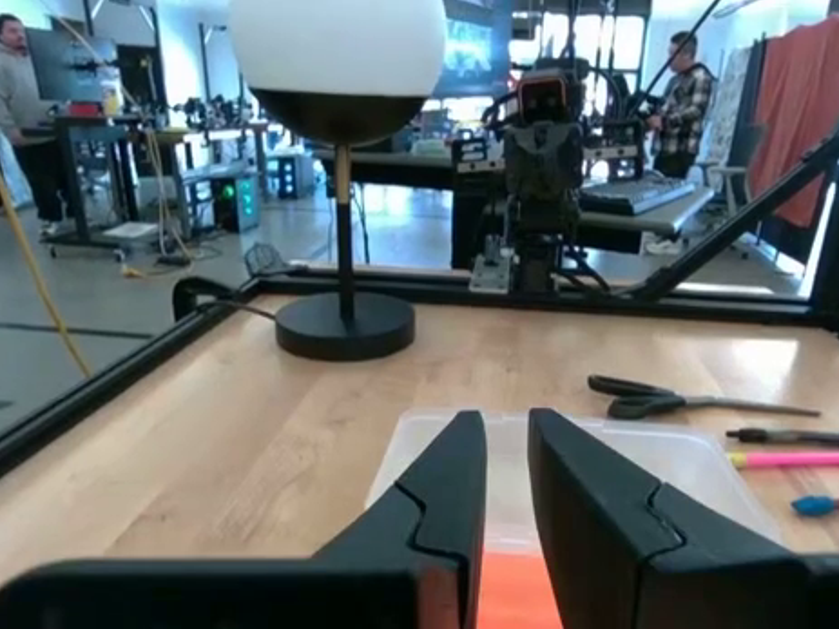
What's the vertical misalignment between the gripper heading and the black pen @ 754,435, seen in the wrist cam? Down: 7.5 inches.
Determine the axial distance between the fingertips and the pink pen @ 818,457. Approx. 11.4 inches.
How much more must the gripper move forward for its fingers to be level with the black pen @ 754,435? Approx. 12.6 inches.
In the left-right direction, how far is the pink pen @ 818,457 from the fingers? Right: 10.8 inches.
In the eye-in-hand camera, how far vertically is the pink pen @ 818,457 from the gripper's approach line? Down: 7.6 inches.
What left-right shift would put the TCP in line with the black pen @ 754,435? Right: 9.4 inches.
